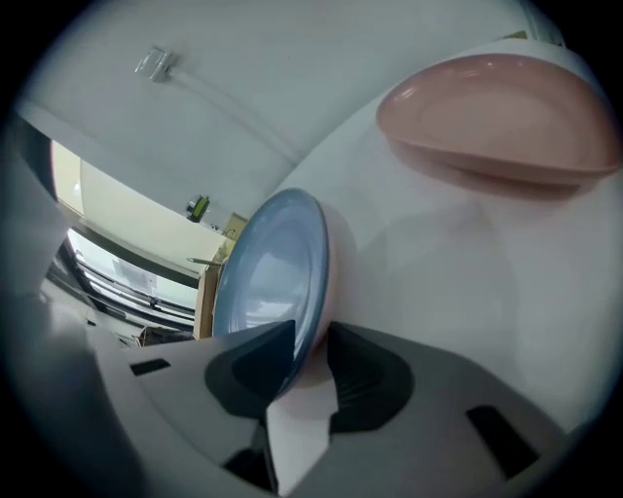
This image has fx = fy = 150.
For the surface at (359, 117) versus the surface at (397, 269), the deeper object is the surface at (359, 117).
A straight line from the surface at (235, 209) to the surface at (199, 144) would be 8.9 inches long.
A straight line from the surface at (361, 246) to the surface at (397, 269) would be 1.5 inches long.
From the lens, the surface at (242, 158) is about 13.7 inches away.
